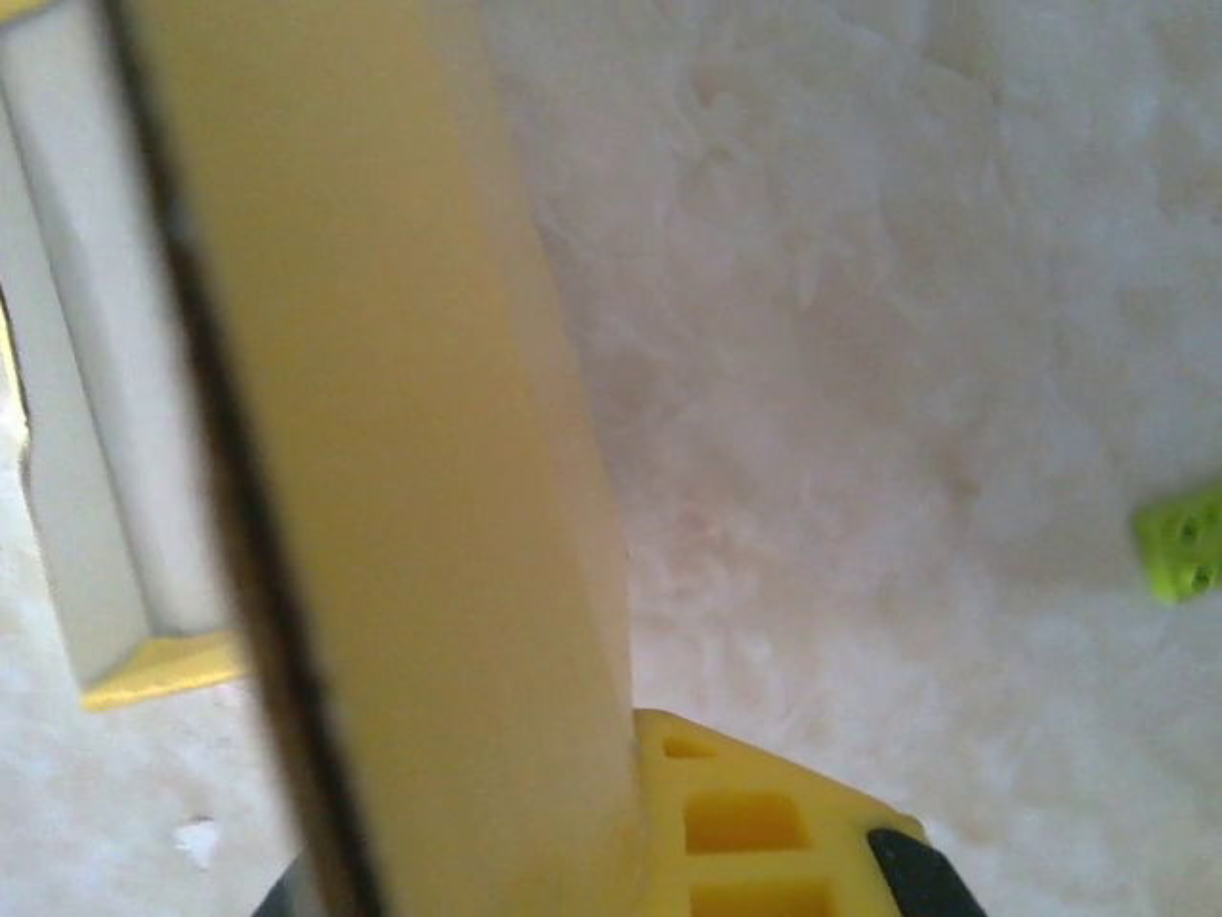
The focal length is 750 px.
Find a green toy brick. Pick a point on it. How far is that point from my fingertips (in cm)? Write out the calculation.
Where the fingertips would meet: pixel (616, 750), depth: about 9.3 cm
Green toy brick: pixel (1177, 530), depth: about 24.5 cm
Ahead = object depth - fingertip depth = 24.5 - 9.3 = 15.2 cm
Right of the fingertips: about 18.6 cm
Down from the fingertips: about -1.4 cm
Total distance = sqrt(ahead^2 + right^2 + down^2) = sqrt(15.2^2 + 18.6^2 + (-1.4)^2) = 24.1 cm
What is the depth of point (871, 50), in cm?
24.2
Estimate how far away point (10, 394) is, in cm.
22.1
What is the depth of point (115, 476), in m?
0.225
